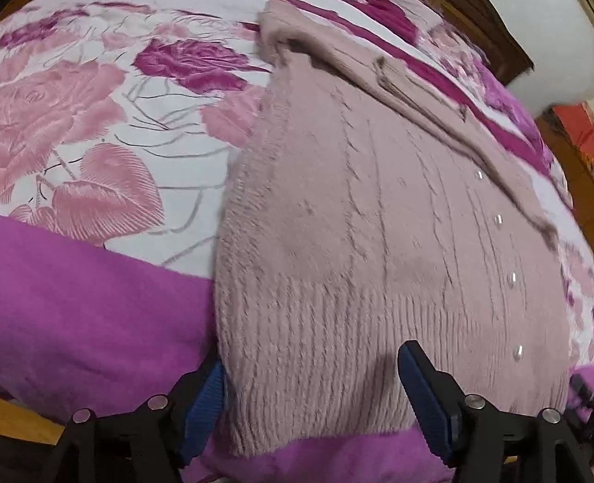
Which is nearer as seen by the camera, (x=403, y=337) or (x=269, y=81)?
(x=403, y=337)

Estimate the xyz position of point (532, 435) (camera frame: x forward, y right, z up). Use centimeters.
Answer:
(4.5, 6.6, -5.3)

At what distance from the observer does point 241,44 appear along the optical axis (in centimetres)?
20.4

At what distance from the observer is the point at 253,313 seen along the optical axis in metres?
0.10

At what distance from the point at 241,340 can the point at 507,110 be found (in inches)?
39.90

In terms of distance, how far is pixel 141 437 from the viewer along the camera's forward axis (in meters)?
0.05

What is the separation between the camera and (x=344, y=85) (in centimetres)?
21.5

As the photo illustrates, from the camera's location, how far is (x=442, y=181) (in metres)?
0.21

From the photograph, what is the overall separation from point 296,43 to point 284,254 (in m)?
0.19

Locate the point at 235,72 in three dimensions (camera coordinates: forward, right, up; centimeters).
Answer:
(16.8, -4.3, 11.6)

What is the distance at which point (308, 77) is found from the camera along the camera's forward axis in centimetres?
18.7

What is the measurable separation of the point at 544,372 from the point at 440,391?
23.5cm

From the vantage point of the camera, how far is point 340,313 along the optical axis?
116 mm

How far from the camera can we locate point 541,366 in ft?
0.58

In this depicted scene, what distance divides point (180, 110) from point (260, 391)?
137mm

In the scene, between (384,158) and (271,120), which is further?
(384,158)

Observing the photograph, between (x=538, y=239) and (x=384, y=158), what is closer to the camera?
(x=384, y=158)
